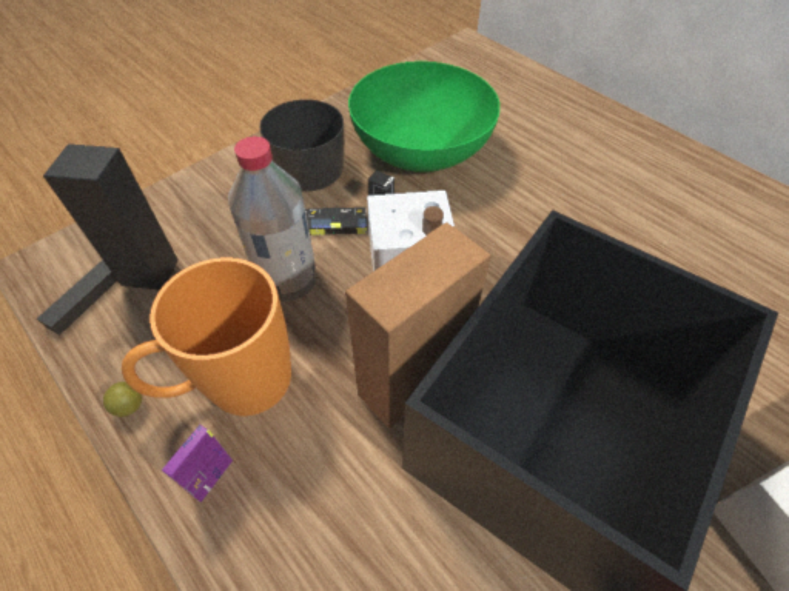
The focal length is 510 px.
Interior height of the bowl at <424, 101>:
0.071 m
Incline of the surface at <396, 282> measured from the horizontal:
0°
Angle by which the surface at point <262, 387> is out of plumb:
5°
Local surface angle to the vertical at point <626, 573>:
0°
